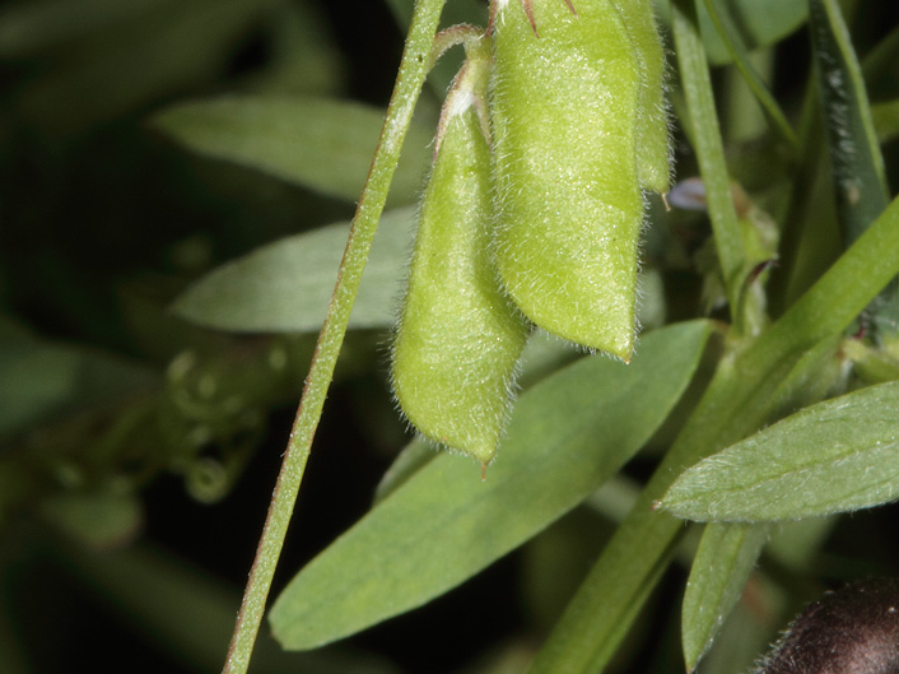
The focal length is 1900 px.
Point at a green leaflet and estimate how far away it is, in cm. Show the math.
Location: (493, 505)
Opposite edges: (278, 637), (704, 340)
Span in pixels = sqrt((704 - 278)^2 + (637 - 340)^2) = 519 px
Real span ≈ 1.3 cm
Distance from the camera = focal length * real span / span in pixels = 1900 * 1.3 / 519 = 4.8 cm
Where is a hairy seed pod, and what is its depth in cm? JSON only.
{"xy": [566, 150], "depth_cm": 3.8}
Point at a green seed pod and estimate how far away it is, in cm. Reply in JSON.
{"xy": [459, 289], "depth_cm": 4.0}
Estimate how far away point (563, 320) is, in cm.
3.8
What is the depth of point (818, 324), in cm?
4.3
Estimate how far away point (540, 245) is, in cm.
3.9
